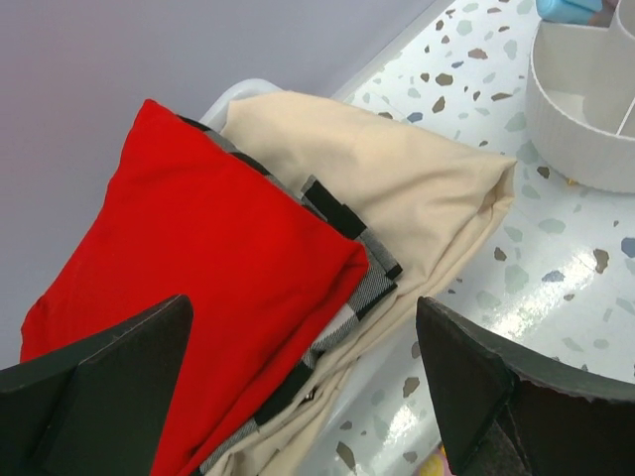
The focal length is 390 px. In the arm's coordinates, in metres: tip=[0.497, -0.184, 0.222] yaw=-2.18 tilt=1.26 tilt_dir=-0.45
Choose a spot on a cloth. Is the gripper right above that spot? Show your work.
Cloth: at (190, 223)
Going straight down, the gripper lands at: (367, 333)
Offset right in the picture ≈ -0.102 m
Offset up in the picture ≈ 0.069 m
Picture right, in the arm's axes = (cos(yaw), sin(yaw)) = (cos(-2.18), sin(-2.18)) = (-0.572, -0.820)
Picture up, in the arm's axes = (-sin(yaw), cos(yaw)) = (0.820, -0.572)
Move = offset right × picture right + offset up × picture up = -0.102 × (-0.572, -0.820) + 0.069 × (0.820, -0.572) = (0.115, 0.044) m
New position = tip + move = (0.497, -0.184) + (0.115, 0.044) = (0.612, -0.140) m
Length of the move = √(0.115² + 0.044²) = 0.123 m
Lined up (within 0.02 m)? 0.123 ≥ 0.02, so no
